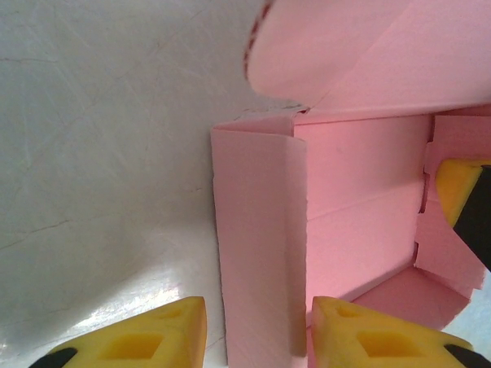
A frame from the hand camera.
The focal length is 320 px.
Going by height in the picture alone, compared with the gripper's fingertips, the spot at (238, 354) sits lower.
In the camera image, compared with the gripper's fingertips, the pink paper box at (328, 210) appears higher.
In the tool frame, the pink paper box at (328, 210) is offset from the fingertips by 3.3cm right, 0.0cm up and 6.1cm forward.
